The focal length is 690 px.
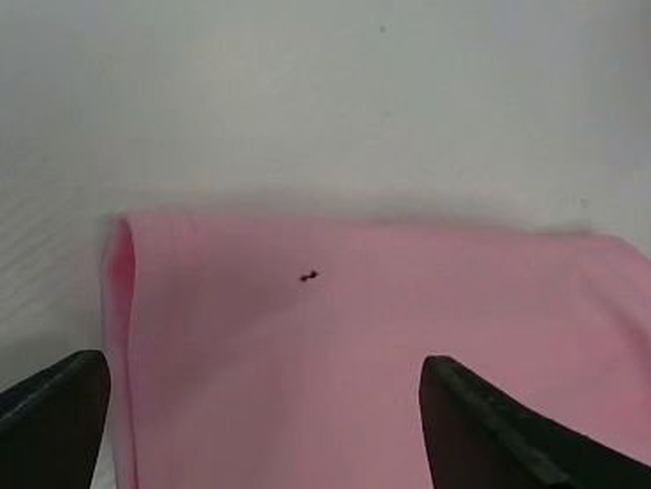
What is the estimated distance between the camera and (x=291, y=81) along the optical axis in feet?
0.672

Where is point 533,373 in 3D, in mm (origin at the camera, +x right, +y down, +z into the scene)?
(77, 48, 257)

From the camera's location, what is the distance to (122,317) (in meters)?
0.169

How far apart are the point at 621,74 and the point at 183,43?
0.199 metres

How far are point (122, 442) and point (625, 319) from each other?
0.214 m

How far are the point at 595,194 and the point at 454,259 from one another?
0.085 metres

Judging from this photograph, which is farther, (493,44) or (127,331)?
(493,44)

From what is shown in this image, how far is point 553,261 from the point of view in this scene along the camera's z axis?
265 millimetres

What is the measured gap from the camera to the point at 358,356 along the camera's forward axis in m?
0.212

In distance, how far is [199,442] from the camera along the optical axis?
0.589 ft

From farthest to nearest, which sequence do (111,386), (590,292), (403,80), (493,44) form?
(590,292) > (493,44) > (403,80) > (111,386)

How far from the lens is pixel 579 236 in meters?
0.274

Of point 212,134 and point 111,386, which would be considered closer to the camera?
point 111,386

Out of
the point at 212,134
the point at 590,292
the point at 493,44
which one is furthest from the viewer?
the point at 590,292

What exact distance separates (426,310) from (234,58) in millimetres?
100

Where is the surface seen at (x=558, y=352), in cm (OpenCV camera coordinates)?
(8.9, 4.2, 26.6)

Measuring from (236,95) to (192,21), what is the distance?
0.023m

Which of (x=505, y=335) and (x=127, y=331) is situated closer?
(x=127, y=331)

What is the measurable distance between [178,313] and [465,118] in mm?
126

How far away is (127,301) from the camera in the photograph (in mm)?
170

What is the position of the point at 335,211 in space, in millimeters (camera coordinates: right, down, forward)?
(3, -10, 210)

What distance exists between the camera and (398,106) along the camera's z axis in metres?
0.228

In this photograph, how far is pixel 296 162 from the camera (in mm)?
204
